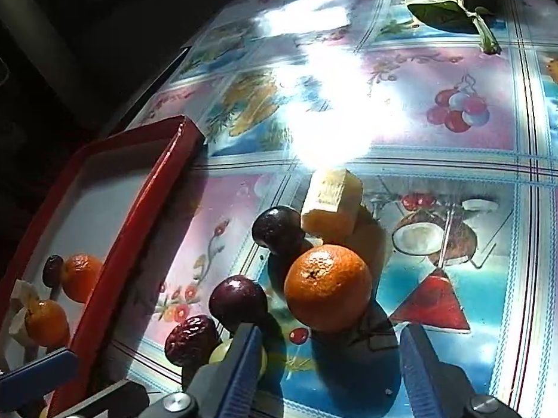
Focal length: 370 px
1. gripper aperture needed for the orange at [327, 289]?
approx. 3.5 centimeters
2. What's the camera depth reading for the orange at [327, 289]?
approx. 14.0 centimeters
